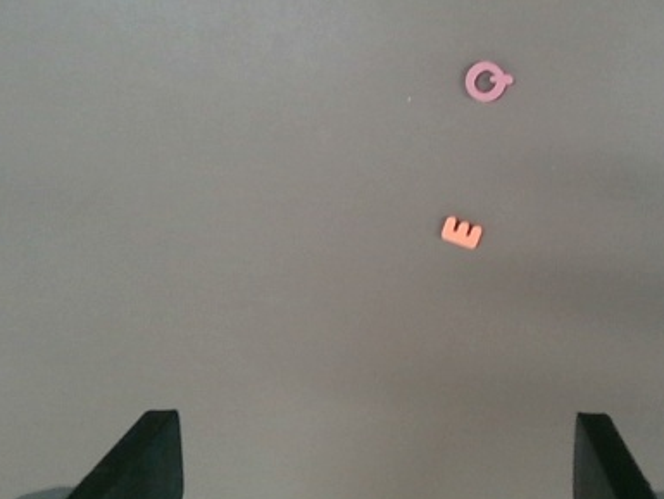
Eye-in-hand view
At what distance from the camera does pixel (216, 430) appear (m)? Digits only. 0.661
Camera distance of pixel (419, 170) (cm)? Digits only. 56.9
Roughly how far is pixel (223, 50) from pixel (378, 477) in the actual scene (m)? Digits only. 0.415
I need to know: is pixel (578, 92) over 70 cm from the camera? no
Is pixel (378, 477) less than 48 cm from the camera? no
